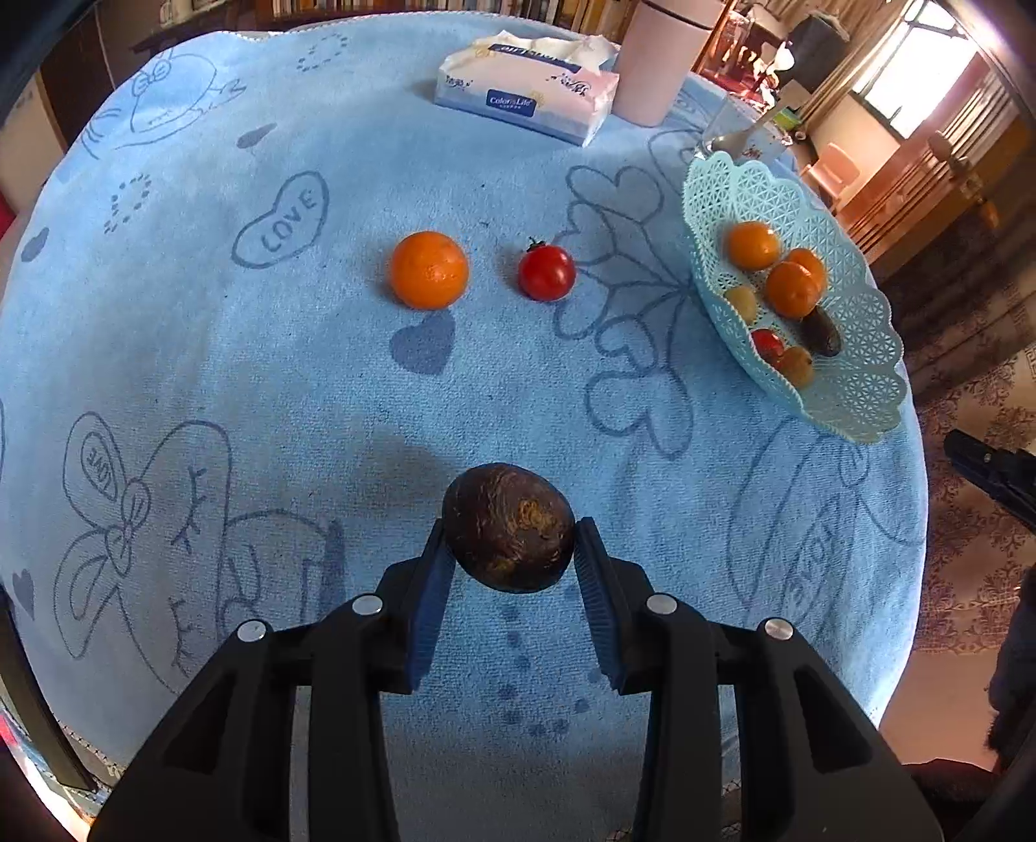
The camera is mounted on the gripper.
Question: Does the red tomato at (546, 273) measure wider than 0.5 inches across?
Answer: yes

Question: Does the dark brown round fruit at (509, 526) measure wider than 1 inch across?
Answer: yes

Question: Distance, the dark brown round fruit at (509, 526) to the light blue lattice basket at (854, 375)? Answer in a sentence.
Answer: The light blue lattice basket at (854, 375) lies at a distance from the dark brown round fruit at (509, 526) of about 11.1 inches.

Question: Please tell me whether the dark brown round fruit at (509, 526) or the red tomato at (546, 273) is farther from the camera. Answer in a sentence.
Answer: Looking at the dark brown round fruit at (509, 526) and the red tomato at (546, 273), the one further back is the red tomato.

